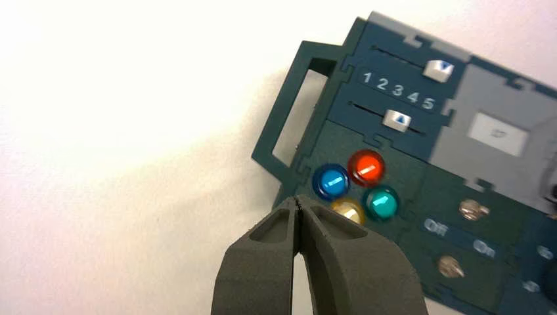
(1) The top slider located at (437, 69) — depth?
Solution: roughly 24.7 centimeters
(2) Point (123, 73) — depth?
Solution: roughly 34.5 centimeters
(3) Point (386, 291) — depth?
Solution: roughly 6.9 centimeters
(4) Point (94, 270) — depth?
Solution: roughly 33.1 centimeters
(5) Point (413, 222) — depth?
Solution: roughly 25.2 centimeters
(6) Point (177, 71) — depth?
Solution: roughly 34.6 centimeters
